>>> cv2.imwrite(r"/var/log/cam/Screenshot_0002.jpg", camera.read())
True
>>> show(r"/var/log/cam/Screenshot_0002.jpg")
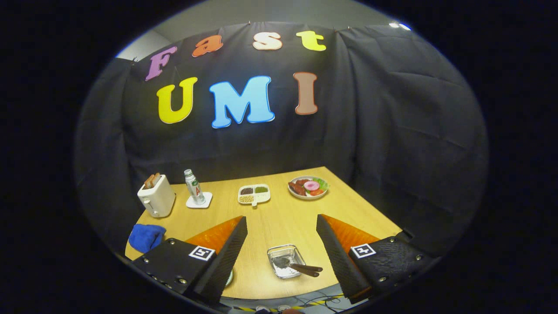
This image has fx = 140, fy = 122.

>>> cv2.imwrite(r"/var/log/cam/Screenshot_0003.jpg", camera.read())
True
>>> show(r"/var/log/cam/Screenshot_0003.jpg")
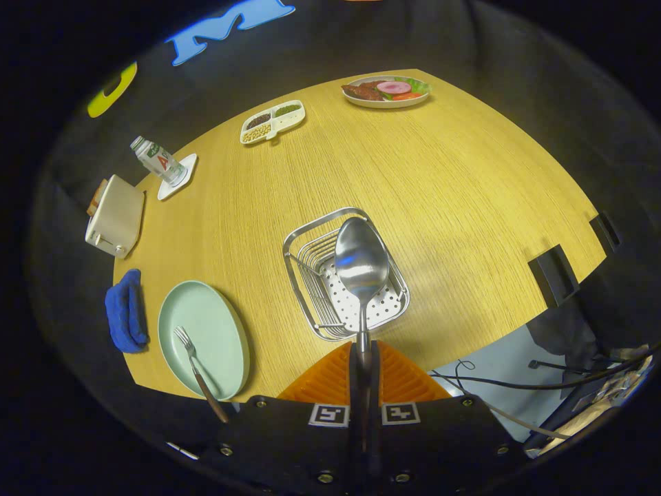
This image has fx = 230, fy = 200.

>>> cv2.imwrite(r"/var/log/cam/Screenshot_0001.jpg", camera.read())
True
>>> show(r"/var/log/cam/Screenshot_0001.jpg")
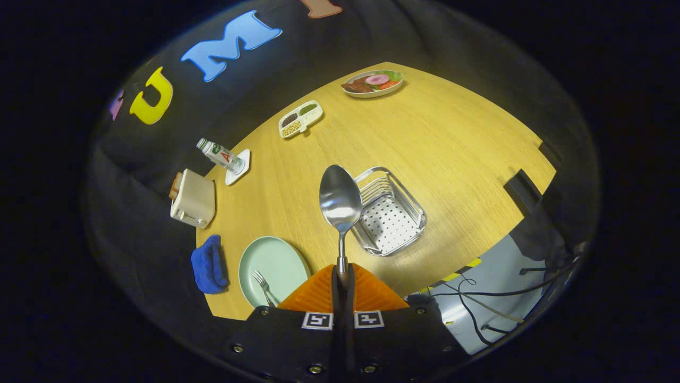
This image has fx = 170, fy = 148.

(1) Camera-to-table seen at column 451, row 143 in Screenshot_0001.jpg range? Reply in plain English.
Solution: Relative to the camera, the table seen at column 451, row 143 in Screenshot_0001.jpg sits at a depth of 26.9 centimetres.
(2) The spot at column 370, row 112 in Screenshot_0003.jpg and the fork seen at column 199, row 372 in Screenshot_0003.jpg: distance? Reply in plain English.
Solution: The Euclidean distance from the spot at column 370, row 112 in Screenshot_0003.jpg to the fork seen at column 199, row 372 in Screenshot_0003.jpg measures 60.8 centimetres.
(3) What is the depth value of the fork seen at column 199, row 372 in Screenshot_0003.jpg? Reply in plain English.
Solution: The fork seen at column 199, row 372 in Screenshot_0003.jpg appears at a camera distance of 25.0 centimetres.
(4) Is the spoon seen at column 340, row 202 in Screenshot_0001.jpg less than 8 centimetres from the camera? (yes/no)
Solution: no
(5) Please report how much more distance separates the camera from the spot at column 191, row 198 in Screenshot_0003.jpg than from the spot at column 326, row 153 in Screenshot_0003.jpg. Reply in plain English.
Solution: Measured from the camera, the spot at column 191, row 198 in Screenshot_0003.jpg sits behind the spot at column 326, row 153 in Screenshot_0003.jpg by 6.3 centimetres.
